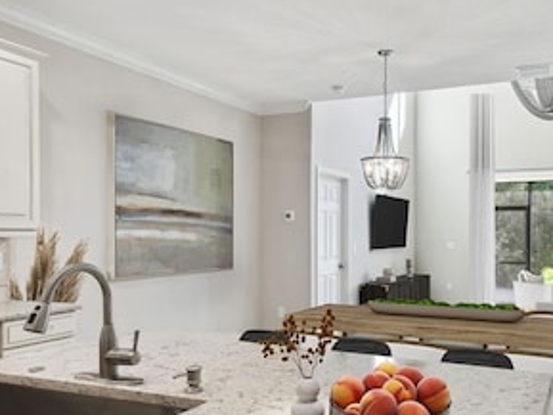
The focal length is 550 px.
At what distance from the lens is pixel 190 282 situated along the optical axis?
5.19m

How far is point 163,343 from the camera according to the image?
209 centimetres

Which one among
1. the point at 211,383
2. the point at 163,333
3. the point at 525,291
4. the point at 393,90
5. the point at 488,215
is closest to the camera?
the point at 211,383

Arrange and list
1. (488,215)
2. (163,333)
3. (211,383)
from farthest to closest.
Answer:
(488,215)
(163,333)
(211,383)

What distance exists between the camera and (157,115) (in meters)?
4.90

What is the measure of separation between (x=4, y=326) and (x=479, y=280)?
7.35 m

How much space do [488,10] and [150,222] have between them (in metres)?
3.01

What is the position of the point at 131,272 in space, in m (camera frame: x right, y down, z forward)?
(-1.09, 0.51, 4.48)

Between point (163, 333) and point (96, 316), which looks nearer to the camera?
point (163, 333)

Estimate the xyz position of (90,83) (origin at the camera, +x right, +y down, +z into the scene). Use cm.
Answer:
(-130, -89, 429)

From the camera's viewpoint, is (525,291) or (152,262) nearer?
(152,262)

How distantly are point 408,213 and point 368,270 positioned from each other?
1.89m

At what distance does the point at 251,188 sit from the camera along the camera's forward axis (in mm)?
6058

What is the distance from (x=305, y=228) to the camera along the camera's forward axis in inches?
233

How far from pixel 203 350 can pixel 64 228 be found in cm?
243

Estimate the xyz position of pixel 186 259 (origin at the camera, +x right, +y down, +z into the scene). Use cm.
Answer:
(-76, 47, 505)

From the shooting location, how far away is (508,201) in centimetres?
900

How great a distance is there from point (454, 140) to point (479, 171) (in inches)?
29.0

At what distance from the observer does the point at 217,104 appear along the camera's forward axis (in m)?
5.59

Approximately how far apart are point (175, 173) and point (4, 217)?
1749 mm

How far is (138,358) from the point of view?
156cm

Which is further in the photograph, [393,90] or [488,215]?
[488,215]

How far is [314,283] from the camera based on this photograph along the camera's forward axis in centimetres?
588
